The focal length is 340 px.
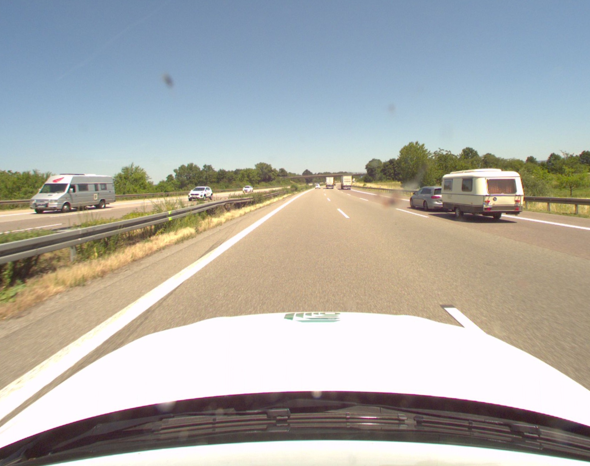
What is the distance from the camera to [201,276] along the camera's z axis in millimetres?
6032

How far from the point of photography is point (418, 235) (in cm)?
1024

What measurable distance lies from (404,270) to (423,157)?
5430cm

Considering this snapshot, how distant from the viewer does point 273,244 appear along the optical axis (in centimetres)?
922

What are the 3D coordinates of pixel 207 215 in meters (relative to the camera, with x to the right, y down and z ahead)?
(-4.10, -0.87, 16.58)

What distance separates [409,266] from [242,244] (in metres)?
4.58

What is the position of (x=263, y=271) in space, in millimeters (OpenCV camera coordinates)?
(-544, 646, 6311)

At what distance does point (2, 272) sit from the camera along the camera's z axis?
19.2 ft

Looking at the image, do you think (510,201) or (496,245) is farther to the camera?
(510,201)

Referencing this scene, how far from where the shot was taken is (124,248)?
8.70 m

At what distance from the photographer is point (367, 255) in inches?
300

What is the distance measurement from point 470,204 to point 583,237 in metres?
4.55

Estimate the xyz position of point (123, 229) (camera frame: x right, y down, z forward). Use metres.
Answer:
(-4.13, -0.13, 8.57)

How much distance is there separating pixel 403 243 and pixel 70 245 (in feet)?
24.3

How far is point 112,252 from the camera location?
27.5 ft

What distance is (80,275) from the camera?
615cm

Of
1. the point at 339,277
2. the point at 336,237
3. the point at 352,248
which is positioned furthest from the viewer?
the point at 336,237

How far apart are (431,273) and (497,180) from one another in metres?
8.37

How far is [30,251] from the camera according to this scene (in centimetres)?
596

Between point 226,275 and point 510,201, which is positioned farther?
point 510,201

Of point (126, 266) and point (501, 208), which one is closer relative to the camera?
point (126, 266)

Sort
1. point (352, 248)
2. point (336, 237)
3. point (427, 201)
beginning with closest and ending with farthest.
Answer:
point (352, 248) → point (336, 237) → point (427, 201)

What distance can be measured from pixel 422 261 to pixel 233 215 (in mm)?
11873
